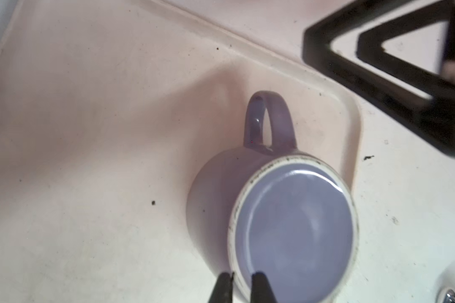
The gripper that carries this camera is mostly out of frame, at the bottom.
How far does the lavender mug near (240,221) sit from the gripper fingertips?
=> about 3 centimeters
